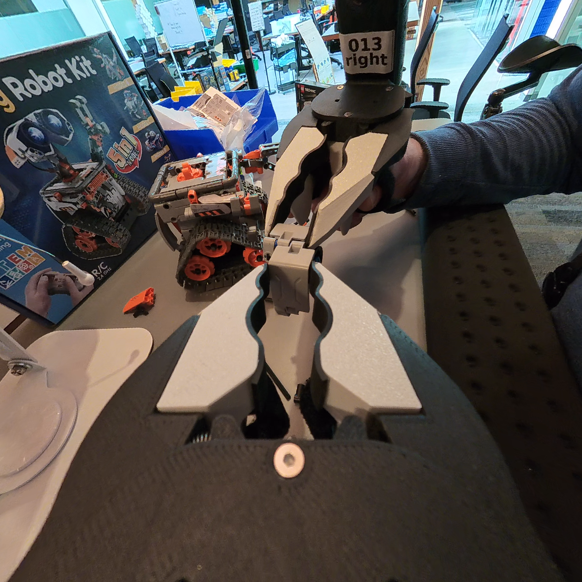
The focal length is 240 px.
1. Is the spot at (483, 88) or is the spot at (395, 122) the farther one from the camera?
spot at (483, 88)
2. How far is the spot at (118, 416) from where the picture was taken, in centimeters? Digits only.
6.1
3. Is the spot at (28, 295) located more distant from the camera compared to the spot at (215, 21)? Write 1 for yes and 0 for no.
0
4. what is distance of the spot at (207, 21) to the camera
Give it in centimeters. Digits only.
434.4
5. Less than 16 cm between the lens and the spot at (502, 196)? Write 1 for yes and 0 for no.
0
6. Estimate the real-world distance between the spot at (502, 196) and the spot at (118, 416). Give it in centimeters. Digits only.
41.5
